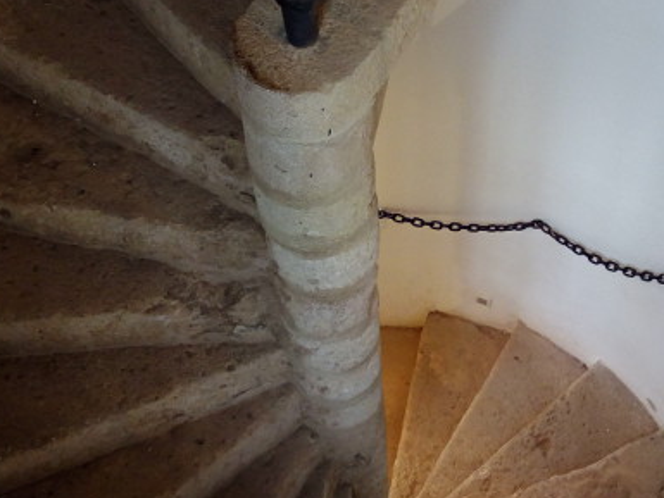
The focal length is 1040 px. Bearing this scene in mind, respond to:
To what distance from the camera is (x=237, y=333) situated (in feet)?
10.6

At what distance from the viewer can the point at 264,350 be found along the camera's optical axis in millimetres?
3264

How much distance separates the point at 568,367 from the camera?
5.81m

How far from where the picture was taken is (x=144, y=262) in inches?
124

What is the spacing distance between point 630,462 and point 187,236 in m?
3.12

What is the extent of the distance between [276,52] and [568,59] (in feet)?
7.75

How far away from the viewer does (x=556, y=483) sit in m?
5.18

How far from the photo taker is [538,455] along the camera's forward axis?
537cm

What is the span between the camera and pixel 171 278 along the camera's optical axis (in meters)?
3.12

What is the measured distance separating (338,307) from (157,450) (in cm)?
74

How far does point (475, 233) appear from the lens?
5571 millimetres

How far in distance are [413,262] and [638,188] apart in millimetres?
1679

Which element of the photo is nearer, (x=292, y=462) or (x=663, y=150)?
(x=292, y=462)

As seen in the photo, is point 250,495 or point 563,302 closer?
point 250,495

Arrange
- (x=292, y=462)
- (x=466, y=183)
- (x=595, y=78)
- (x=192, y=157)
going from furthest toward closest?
(x=466, y=183) → (x=595, y=78) → (x=292, y=462) → (x=192, y=157)

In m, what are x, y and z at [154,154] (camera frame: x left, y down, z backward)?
(0.52, -0.28, -3.07)

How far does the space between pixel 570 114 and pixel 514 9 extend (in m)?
0.61

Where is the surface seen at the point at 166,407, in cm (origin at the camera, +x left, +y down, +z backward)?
(49, 48, -315)

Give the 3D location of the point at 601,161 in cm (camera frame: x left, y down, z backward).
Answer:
(-122, -40, -465)

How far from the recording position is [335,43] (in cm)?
228

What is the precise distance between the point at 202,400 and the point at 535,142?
2.28 m

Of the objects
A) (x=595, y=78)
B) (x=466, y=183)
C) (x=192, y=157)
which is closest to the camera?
(x=192, y=157)

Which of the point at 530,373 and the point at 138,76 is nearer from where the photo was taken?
the point at 138,76
